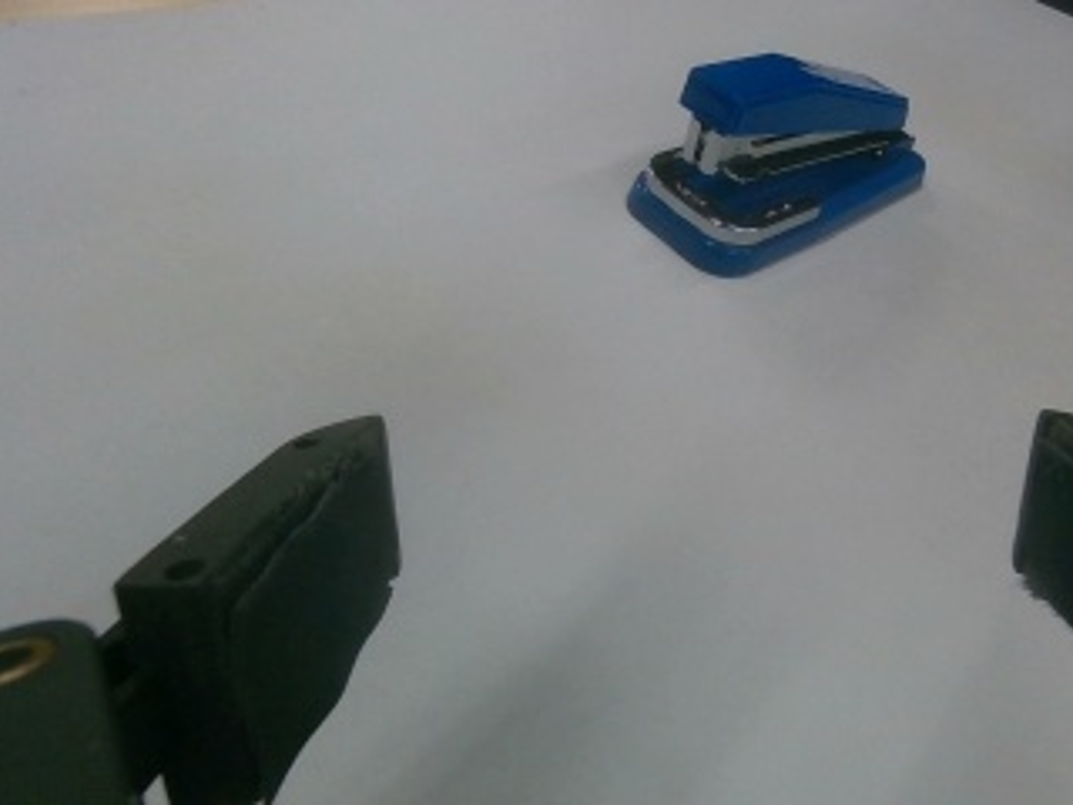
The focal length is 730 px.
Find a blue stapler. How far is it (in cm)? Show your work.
Position in the image: (793, 159)
Edge pixels: (723, 66), (810, 240)
Apparent size = √((810 − 723)² + (240 − 66)²) = 195 px
Actual size ≈ 6.8 cm
Depth = focal length × actual size ÷ apparent size = 730 × 6.8 ÷ 195 = 25.5 cm
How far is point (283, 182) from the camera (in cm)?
24.6
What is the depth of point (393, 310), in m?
0.21
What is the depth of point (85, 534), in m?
0.15
